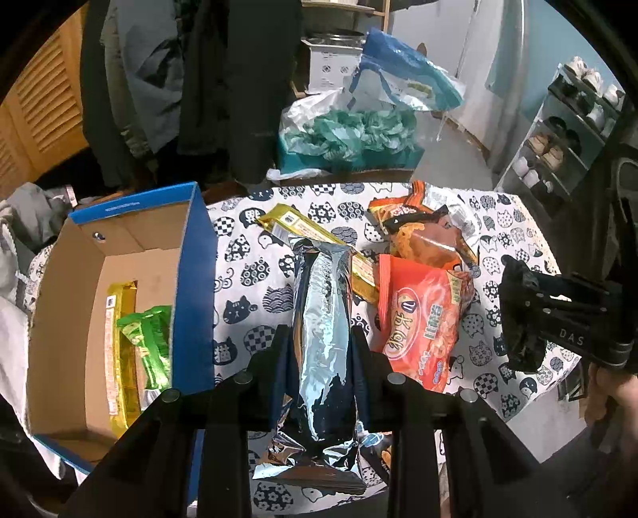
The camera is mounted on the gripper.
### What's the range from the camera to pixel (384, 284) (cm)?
Approximately 25.8 cm.

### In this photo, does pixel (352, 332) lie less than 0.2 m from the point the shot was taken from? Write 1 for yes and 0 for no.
1

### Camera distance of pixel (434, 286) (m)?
It's roughly 0.225 m from the lens.

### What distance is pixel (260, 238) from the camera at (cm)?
Roughly 32.1 cm from the viewpoint.

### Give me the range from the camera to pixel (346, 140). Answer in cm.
Maybe 39.8 cm.

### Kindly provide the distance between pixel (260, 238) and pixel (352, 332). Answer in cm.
About 24.3 cm.

